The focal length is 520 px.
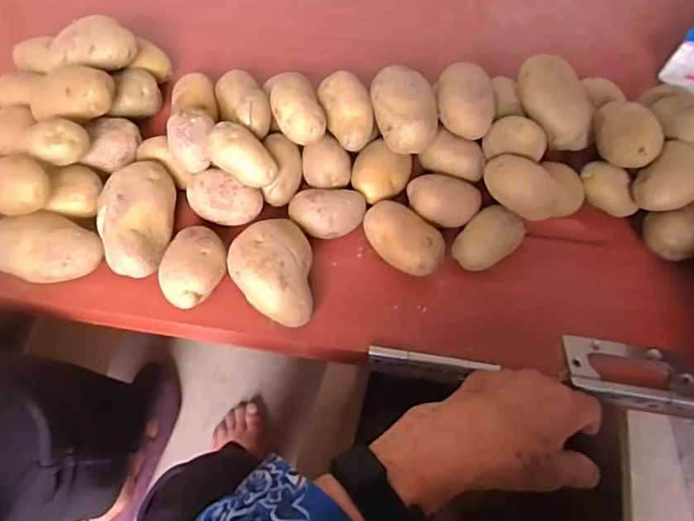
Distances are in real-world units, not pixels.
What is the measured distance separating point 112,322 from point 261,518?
0.232 m

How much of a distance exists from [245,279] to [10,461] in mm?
206

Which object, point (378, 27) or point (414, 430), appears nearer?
point (414, 430)

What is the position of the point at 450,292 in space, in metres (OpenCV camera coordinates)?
(0.087, 0.024, 0.471)

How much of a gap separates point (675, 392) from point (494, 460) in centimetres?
21.2

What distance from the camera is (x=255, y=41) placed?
624 millimetres

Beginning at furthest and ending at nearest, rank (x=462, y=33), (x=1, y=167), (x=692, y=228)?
(x=462, y=33) → (x=692, y=228) → (x=1, y=167)

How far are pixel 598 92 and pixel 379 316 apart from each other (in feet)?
1.116

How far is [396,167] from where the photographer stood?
491 mm

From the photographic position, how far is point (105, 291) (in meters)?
0.446

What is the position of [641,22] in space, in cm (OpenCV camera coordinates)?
(38.9, -32.0, 69.7)

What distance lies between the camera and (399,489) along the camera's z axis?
0.999ft

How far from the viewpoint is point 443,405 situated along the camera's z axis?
0.342 m

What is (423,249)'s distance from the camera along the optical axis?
1.474 ft

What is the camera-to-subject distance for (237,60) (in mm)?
588

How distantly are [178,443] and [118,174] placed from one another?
47.5 centimetres

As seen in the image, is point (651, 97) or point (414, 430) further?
point (651, 97)

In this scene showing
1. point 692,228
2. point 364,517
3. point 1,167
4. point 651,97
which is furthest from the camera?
point 651,97

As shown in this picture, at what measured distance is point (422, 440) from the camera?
0.320 metres

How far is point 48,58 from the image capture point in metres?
0.493

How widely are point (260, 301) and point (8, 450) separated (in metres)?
0.202

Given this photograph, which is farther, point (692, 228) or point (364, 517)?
point (692, 228)

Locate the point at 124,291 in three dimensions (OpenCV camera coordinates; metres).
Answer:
(-0.198, 0.026, 0.448)
